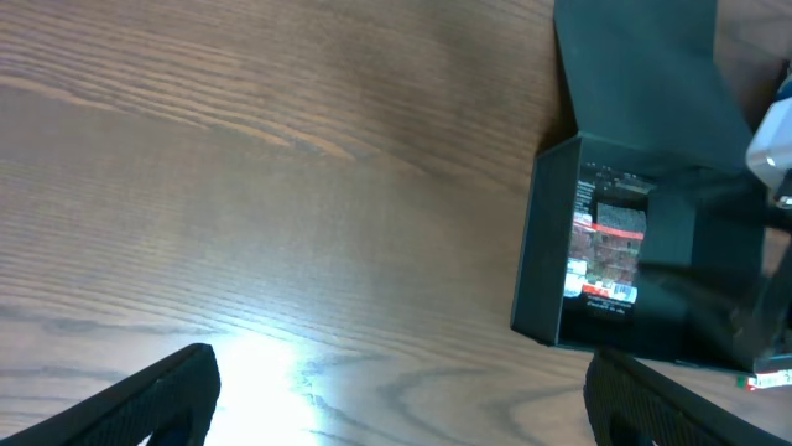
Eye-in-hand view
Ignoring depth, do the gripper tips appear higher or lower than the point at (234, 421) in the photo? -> higher
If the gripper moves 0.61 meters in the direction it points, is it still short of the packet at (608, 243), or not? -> no
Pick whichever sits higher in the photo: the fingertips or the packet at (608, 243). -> the packet at (608, 243)
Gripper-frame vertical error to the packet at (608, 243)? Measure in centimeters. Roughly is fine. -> 13 down
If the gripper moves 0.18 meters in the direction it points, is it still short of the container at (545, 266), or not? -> yes
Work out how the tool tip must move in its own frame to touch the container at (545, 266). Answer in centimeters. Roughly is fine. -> 13 to the right / 13 down / 24 forward
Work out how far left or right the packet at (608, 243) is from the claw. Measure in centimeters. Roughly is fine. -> 21 to the right
